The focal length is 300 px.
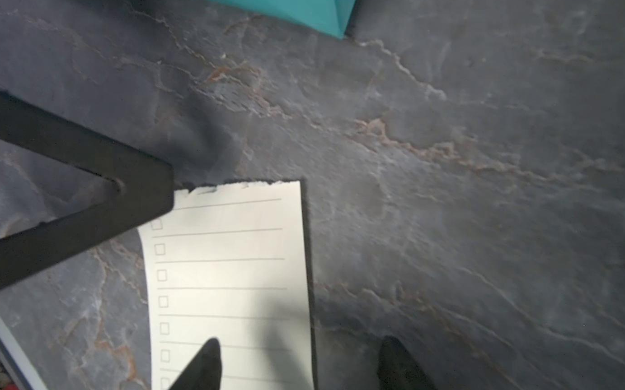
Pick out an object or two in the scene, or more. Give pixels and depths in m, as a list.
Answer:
- paper (230, 259): 0.119 m

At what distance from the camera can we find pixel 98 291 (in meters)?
0.136

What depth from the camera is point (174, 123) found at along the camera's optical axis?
131 mm

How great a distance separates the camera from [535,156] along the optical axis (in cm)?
9.4

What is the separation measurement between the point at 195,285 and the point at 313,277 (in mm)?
50

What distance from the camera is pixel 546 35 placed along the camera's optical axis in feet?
0.311

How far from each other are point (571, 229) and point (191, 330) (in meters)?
0.133

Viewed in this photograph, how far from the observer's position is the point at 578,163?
0.091 m

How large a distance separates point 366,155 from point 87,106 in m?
0.140

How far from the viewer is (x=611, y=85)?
90 millimetres

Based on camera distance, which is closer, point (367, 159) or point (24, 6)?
point (367, 159)

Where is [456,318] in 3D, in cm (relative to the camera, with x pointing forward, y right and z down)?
(9.7, 4.4, 3.6)

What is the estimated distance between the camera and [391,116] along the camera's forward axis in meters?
0.106

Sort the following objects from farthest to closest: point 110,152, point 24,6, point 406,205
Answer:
point 24,6
point 406,205
point 110,152

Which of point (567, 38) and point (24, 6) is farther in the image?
point (24, 6)

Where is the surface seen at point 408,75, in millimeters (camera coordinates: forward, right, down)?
(105, 33, -39)

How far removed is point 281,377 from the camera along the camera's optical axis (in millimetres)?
110

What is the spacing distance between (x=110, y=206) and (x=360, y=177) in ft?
0.258
